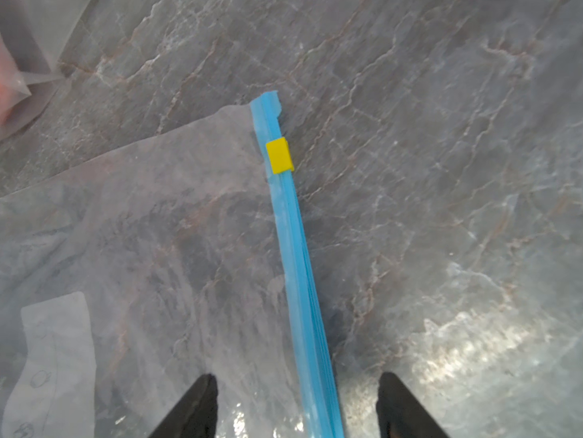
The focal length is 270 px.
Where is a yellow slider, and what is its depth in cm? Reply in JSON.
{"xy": [280, 156], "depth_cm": 12.6}
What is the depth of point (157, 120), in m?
0.145
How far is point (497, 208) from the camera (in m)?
0.111
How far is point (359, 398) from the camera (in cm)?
12.5
